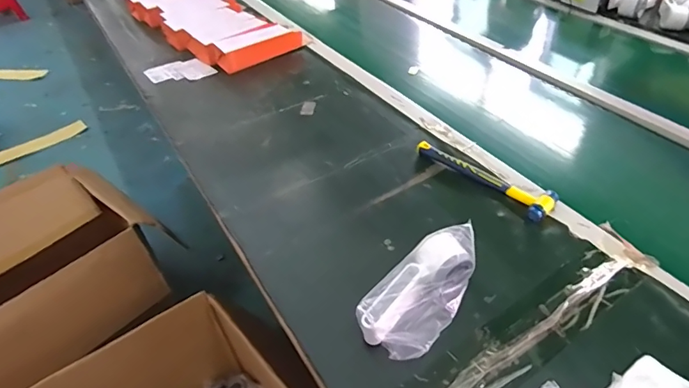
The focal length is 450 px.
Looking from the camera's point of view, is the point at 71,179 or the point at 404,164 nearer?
the point at 404,164

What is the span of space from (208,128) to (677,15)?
1.149 m

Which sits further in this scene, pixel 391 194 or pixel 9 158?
pixel 9 158

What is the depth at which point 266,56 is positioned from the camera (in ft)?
3.660

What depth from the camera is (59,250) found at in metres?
1.297

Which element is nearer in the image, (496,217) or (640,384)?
(640,384)

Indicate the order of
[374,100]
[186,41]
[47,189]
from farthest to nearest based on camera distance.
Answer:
[47,189] → [186,41] → [374,100]

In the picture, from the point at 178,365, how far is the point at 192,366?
39 millimetres

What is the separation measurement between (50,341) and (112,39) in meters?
0.766

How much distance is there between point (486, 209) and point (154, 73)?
2.722ft

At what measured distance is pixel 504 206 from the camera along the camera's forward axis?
677 mm

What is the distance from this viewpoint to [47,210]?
4.347 ft

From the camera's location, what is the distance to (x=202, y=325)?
1028 millimetres

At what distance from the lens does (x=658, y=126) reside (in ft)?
2.869

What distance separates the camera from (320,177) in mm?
768

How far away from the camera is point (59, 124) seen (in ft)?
8.115

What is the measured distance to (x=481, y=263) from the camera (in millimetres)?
601

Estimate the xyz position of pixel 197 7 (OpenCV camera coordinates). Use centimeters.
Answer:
(-39.1, -50.1, 125.6)

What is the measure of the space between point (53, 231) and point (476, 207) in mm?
1188

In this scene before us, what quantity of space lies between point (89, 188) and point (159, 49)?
0.485 m

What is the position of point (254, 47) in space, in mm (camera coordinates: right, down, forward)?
(-211, -347, 1097)

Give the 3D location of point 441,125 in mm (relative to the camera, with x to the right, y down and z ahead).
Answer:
(188, -132, 862)

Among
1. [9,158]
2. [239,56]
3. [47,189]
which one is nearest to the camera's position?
[239,56]
